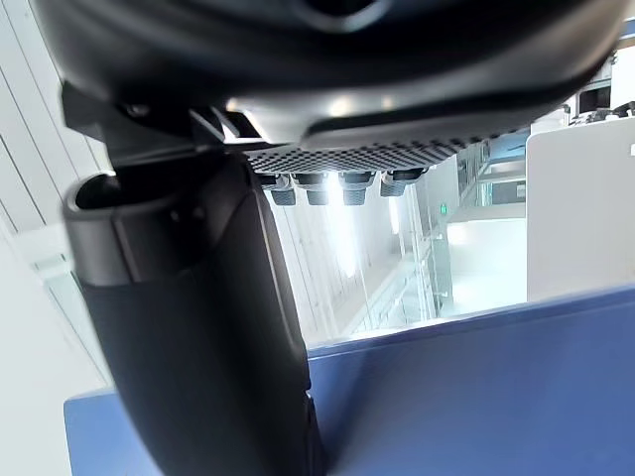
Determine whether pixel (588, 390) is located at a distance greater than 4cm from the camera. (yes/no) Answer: yes
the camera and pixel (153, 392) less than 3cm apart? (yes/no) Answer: no
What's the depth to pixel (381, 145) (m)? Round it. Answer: Its depth is about 0.07m.
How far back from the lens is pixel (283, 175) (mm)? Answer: 114mm or so.
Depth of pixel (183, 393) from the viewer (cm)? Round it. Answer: Around 6cm.
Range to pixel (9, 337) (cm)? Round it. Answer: 112cm, roughly.
